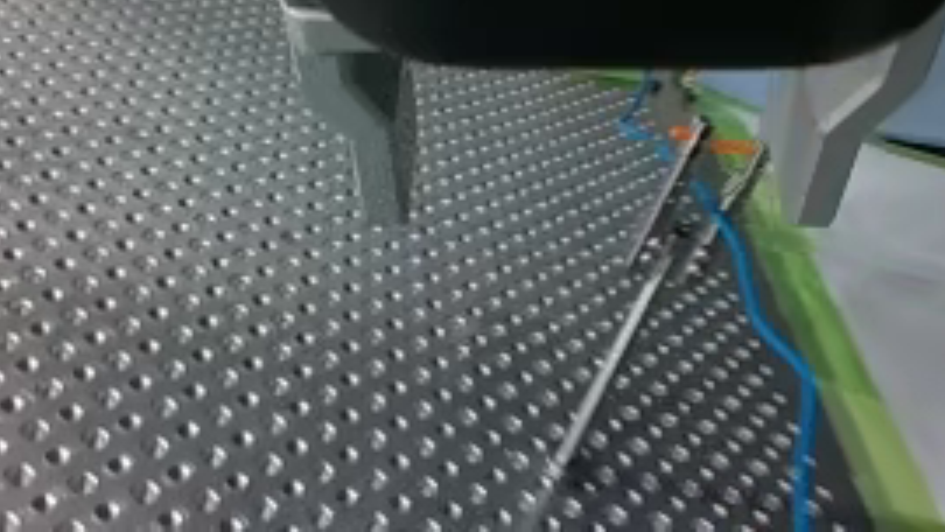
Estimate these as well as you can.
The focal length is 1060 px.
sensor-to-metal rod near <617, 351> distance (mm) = 408
